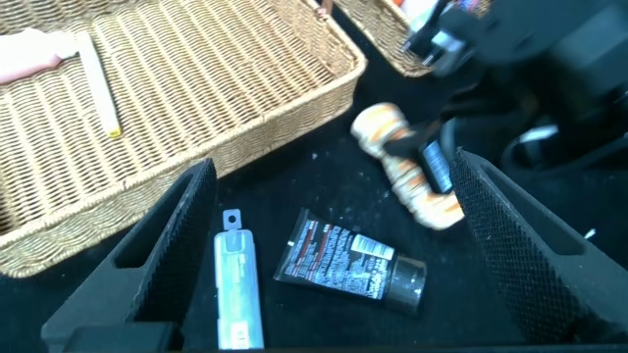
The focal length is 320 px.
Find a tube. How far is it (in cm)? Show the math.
Position in the image: (335, 260)
Opposite edges: (288, 243), (420, 296)
Span in the image = √((420 - 288)² + (296 - 243)²) = 142 px
True span ≈ 12.7 cm
Distance = focal length · true span / span in the image = 320 · 12.7 / 142 = 28.6 cm
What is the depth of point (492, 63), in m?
0.166
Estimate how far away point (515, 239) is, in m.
0.086
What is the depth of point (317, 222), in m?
0.317
